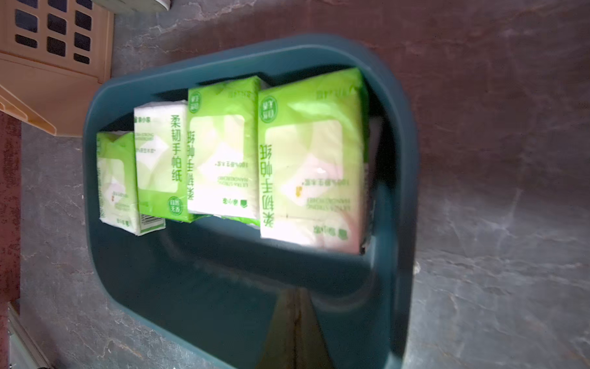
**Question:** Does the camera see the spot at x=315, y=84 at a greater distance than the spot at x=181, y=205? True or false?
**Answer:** false

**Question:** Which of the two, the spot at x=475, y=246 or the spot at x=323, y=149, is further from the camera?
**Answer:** the spot at x=475, y=246

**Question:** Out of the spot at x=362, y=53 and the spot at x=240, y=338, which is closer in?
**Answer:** the spot at x=362, y=53

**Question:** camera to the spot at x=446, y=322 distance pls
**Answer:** 13.9 centimetres

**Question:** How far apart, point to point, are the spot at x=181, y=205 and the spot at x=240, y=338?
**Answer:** 9.0 centimetres

